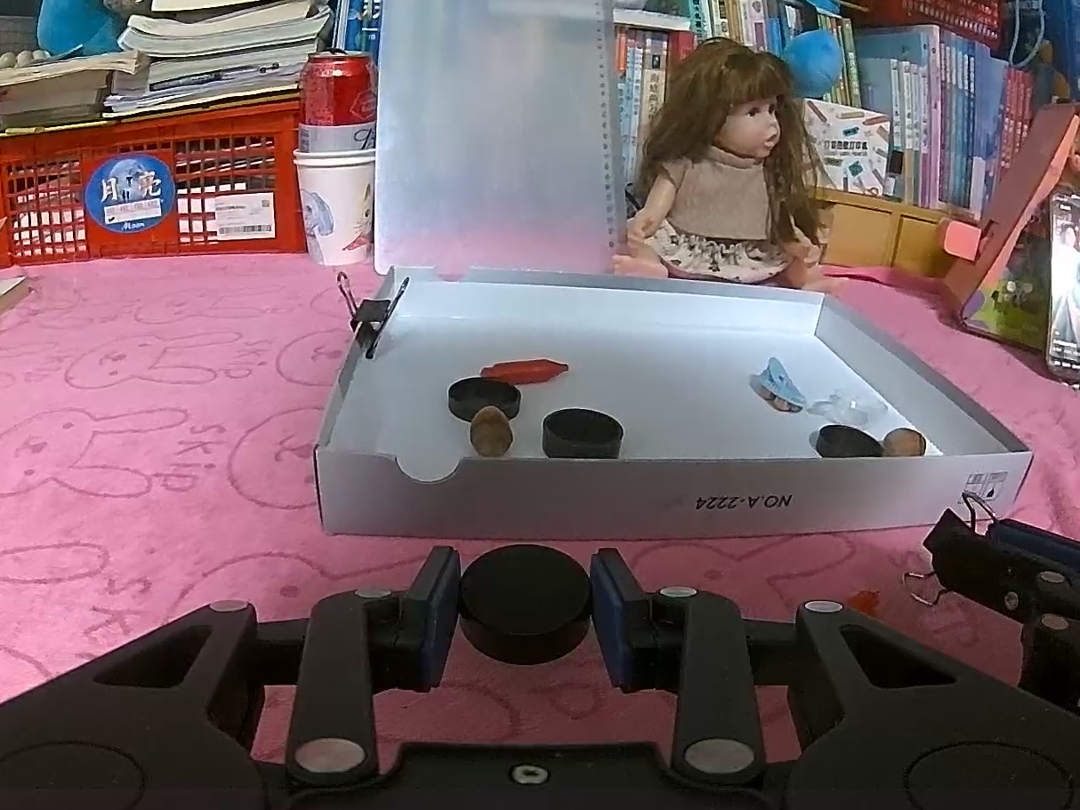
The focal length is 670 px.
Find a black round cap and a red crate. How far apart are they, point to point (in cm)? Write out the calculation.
Black round cap: pixel (579, 434), depth ~ 27.6 cm
Red crate: pixel (233, 149), depth ~ 54.0 cm
Gap in the image plane ~ 38.4 cm
Depth gap = 54.0 - 27.6 = 26.4 cm
Distance = sqrt(gap in the image plane**2 + depth gap**2) = sqrt(38.4**2 + 26.4**2) = 46.6 cm
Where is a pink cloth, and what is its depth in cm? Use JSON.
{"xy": [100, 466], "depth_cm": 24.1}
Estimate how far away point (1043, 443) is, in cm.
32.6
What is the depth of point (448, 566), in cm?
13.0
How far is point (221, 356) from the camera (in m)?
0.352
